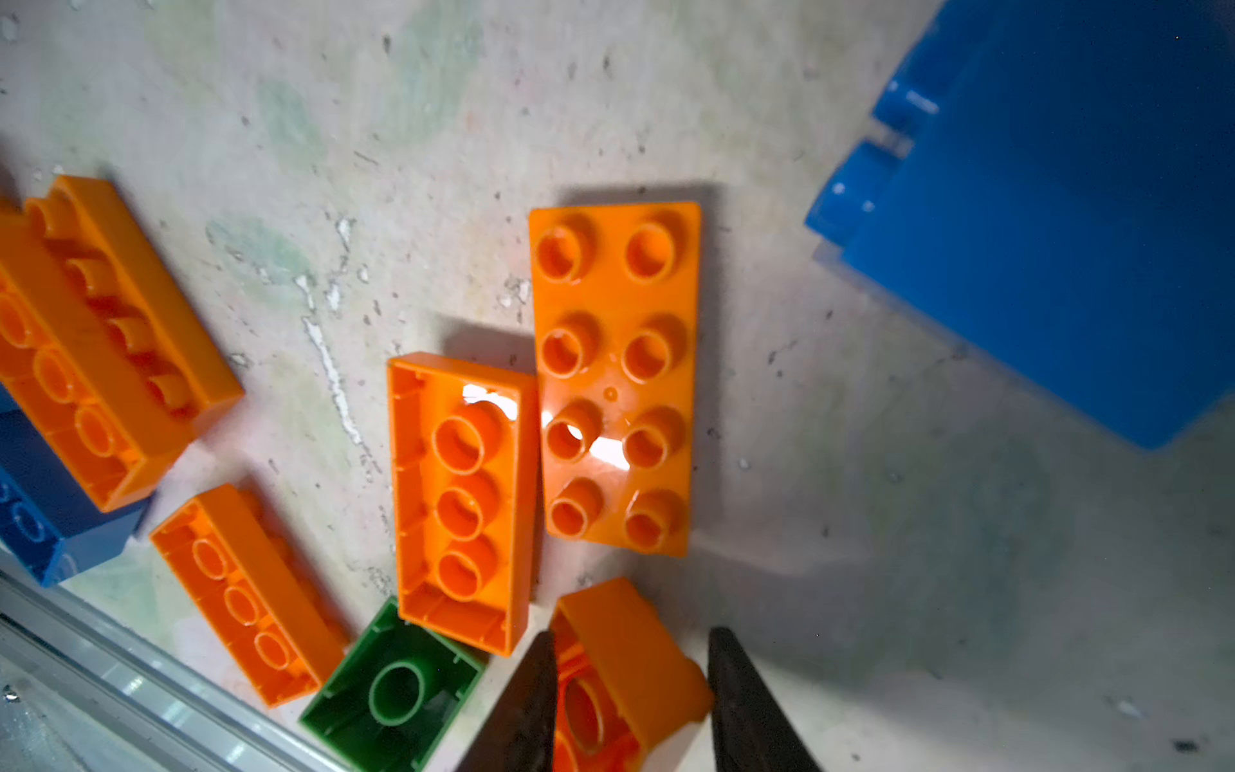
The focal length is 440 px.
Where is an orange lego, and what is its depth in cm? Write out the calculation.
Position in the image: (460, 406)
Endpoints: (461, 362), (469, 644)
Span in pixels = sqrt((469 - 461)**2 + (644 - 362)**2) = 282 px
Real span ~ 6.5 cm
Depth = focal length * real span / span in pixels = 440 * 6.5 / 282 = 10.1 cm
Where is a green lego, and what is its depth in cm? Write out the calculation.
Position in the image: (383, 709)
Endpoints: (346, 656), (445, 731)
Span in pixels = sqrt((445 - 346)**2 + (731 - 656)**2) = 124 px
Real span ~ 3.1 cm
Depth = focal length * real span / span in pixels = 440 * 3.1 / 124 = 11.0 cm
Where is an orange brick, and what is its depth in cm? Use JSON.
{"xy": [259, 604], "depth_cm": 13.3}
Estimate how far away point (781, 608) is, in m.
0.097
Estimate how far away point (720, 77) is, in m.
0.075
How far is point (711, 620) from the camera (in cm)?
10.3
